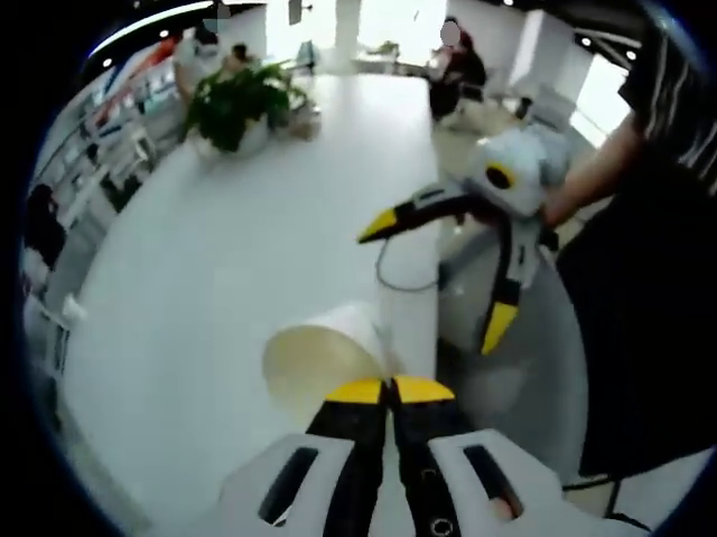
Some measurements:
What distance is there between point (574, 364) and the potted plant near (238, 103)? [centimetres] Going straight from point (574, 364) to the potted plant near (238, 103) covers 83 cm.
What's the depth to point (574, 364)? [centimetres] As far as I can tell, point (574, 364) is 19 cm from the camera.
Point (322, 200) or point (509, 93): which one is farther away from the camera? Ranking point (322, 200) and point (509, 93) by depth, the farther comes out as point (509, 93).
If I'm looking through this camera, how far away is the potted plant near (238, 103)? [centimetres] The camera is separated from the potted plant near (238, 103) by 41 cm.
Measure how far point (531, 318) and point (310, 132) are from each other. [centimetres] The direct distance between point (531, 318) and point (310, 132) works out to 75 cm.
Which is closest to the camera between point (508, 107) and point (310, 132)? Between point (508, 107) and point (310, 132), the one closer to the camera is point (310, 132).
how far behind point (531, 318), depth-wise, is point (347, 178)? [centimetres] The distance from the camera to point (347, 178) exceeds that to point (531, 318) by 27 cm.
